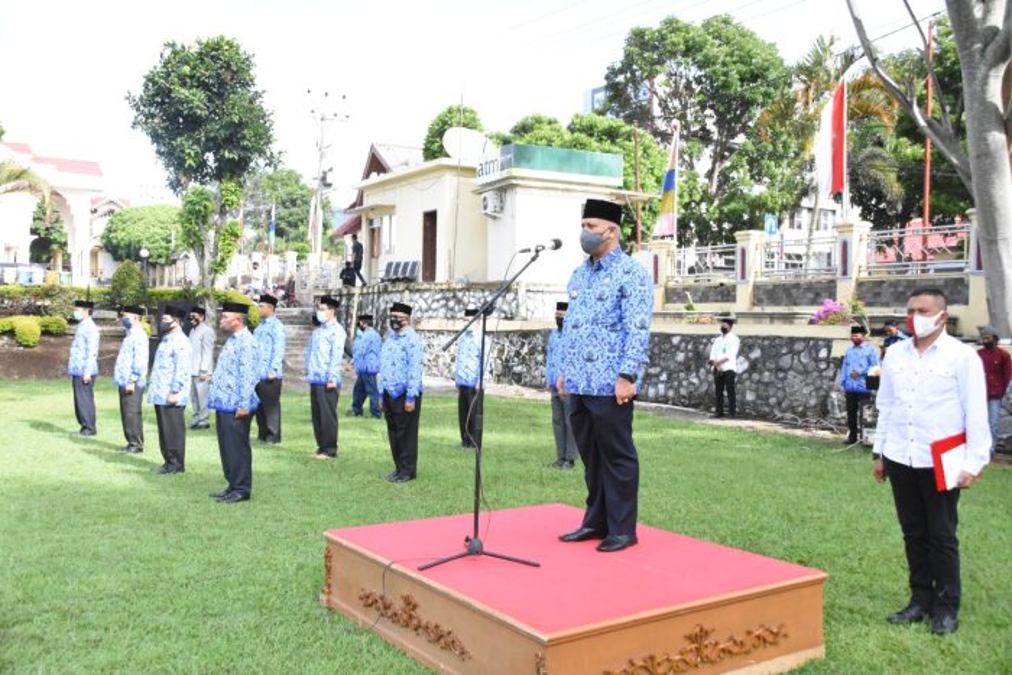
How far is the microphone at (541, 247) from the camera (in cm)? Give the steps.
Opposite edges: (517, 251), (562, 242)
Actual size across the line of sight ≈ 24.2 cm
Apparent size = √((562 - 517)² + (251 - 242)²) = 46 px
Focal length ≈ 930 px
Depth = focal length · actual size / apparent size = 930 · 24.2 / 46 = 489.3 cm
